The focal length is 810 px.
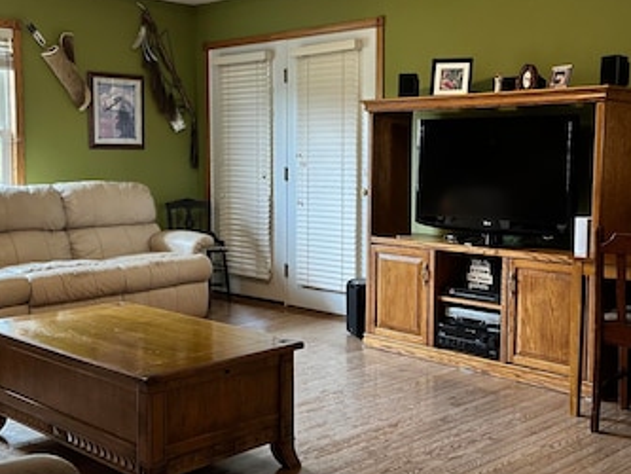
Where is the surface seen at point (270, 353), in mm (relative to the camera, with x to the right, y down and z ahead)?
(-170, 435, 3073)

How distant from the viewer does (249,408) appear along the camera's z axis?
3055 mm

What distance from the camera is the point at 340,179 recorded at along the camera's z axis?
5931 millimetres

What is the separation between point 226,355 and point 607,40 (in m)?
2.88

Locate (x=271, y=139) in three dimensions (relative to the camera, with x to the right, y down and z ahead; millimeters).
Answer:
(-346, -778, 6468)

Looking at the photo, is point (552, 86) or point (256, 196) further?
point (256, 196)

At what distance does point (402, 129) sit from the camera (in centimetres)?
538

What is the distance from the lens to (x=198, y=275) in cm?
576

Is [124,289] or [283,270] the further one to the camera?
[283,270]

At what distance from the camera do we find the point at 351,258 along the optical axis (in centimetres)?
593

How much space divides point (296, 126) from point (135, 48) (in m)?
1.59

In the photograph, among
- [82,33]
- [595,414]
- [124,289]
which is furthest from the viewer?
[82,33]

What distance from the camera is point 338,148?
5.92m

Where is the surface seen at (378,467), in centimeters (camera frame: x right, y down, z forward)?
(24, 90, 321)

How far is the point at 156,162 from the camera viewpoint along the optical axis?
695cm

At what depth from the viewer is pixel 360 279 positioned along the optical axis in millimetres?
5674

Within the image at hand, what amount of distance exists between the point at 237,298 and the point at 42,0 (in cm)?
278

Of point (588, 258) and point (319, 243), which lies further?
point (319, 243)

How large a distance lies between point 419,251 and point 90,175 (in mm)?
2978

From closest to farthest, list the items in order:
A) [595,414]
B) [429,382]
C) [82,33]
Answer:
[595,414] → [429,382] → [82,33]

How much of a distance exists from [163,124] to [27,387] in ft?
13.1

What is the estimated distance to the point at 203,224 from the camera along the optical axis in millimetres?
7155

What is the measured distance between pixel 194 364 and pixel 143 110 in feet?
14.3
